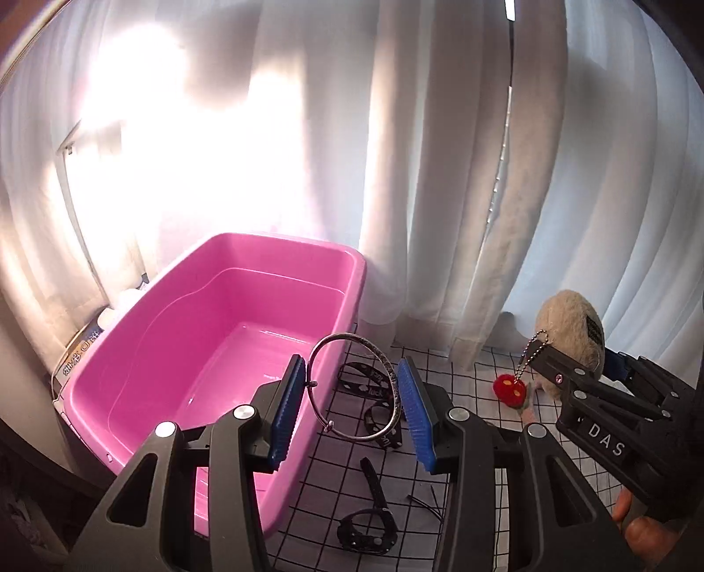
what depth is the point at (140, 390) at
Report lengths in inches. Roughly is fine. 10 inches.
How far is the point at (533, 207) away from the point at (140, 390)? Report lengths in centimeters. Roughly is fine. 54 centimeters.
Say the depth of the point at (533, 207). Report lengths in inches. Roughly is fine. 10 inches.
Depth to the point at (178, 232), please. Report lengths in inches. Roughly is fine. 15 inches.
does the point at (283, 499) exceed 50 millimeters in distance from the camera Yes.
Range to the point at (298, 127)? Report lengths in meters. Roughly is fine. 0.27 meters.
